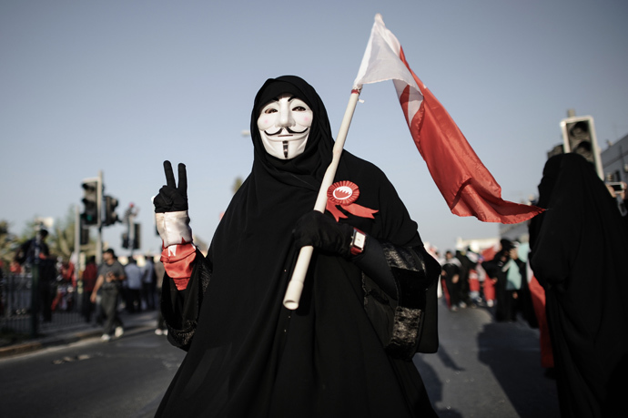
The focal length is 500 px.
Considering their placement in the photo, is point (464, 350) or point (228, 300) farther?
point (464, 350)

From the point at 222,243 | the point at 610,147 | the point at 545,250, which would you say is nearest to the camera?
the point at 222,243

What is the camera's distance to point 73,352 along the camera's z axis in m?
9.09

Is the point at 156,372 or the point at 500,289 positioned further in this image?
the point at 500,289

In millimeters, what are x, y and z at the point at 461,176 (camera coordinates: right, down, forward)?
(802, -178, 2703)

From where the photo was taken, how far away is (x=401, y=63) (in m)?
2.66

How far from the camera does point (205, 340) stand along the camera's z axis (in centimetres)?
208

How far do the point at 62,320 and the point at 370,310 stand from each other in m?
13.0

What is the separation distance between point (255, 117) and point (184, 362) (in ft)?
4.18

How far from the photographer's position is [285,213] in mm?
2244

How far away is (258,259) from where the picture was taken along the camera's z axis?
2127mm

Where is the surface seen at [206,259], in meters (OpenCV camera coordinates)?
(-0.54, 0.25, 2.48)

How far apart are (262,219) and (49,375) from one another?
20.8 ft

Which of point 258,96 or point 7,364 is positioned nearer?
point 258,96

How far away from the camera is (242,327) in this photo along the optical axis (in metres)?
2.02

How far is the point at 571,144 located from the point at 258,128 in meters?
6.44

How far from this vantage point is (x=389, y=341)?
2059 millimetres

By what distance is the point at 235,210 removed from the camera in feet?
8.05

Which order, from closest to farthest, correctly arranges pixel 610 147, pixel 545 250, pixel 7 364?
1. pixel 545 250
2. pixel 7 364
3. pixel 610 147

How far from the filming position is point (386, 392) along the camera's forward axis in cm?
186

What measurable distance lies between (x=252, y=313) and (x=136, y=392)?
4.55 meters

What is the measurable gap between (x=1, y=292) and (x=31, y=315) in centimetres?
96

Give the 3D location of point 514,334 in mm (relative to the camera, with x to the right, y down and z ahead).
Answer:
(3947, 2470, 9805)
